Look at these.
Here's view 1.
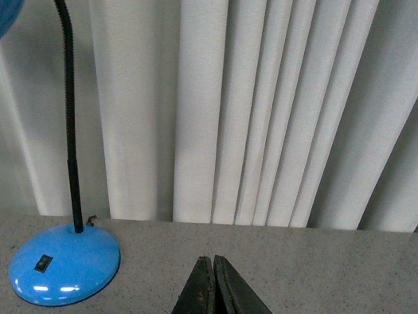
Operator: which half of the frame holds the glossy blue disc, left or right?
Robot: Left
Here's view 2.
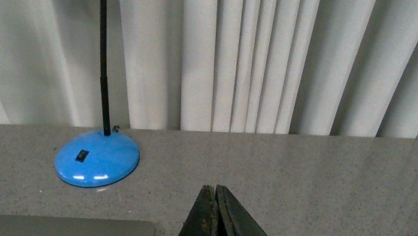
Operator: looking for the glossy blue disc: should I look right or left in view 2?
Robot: Left
